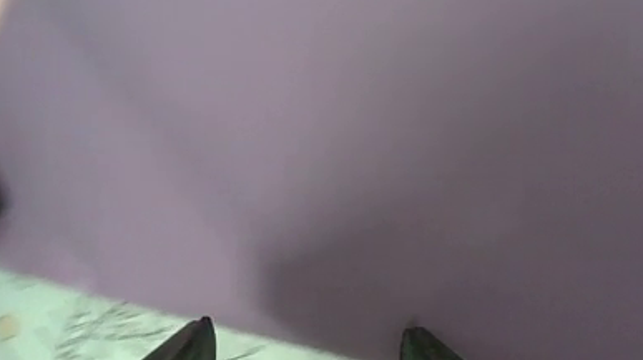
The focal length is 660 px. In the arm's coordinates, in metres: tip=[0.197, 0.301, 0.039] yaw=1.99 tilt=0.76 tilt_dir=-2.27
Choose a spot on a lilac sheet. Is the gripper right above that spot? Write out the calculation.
Lilac sheet: pixel (512, 107)
Spot straight below the gripper: (346, 312)
Offset right in the image ≈ 0.040 m
Offset up in the image ≈ 0.053 m
Image right, in the arm's axes = (cos(yaw), sin(yaw)) = (cos(1.99), sin(1.99)) = (-0.407, 0.913)
Image up, in the arm's axes = (-sin(yaw), cos(yaw)) = (-0.913, -0.407)
Move = offset right * image right + offset up * image up = 0.040 * (-0.407, 0.913) + 0.053 * (-0.913, -0.407) = (-0.065, 0.015) m
Goal = tip + move = (0.197, 0.301) + (-0.065, 0.015) = (0.132, 0.316) m
Length of the move = sqrt((-0.065)^2 + 0.015^2) = 0.067 m
Lined up (within 0.02 m)? 0.067 >= 0.02, so no
